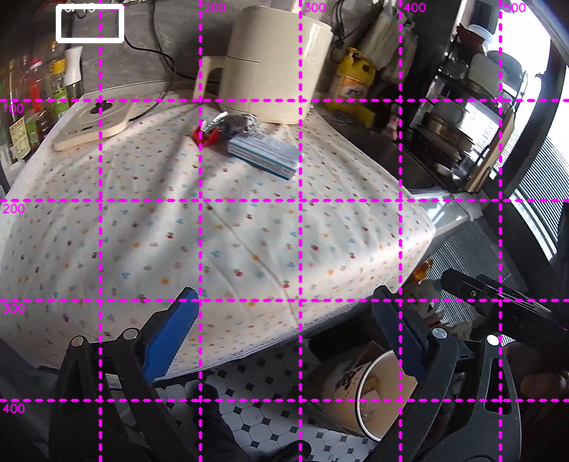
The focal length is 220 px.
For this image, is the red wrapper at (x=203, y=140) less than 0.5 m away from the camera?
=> yes
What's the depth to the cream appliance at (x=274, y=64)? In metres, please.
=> 0.329 m
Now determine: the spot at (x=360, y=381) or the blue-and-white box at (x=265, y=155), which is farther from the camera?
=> the spot at (x=360, y=381)
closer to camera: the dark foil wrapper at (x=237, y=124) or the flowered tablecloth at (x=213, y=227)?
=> the flowered tablecloth
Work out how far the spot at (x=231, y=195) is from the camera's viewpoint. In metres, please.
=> 0.259 m
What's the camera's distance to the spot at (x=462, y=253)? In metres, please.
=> 0.691 m
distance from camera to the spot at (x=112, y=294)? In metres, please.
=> 0.139 m
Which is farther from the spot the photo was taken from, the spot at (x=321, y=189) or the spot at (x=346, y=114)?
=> the spot at (x=346, y=114)
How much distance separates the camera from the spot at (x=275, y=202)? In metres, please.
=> 0.270 m
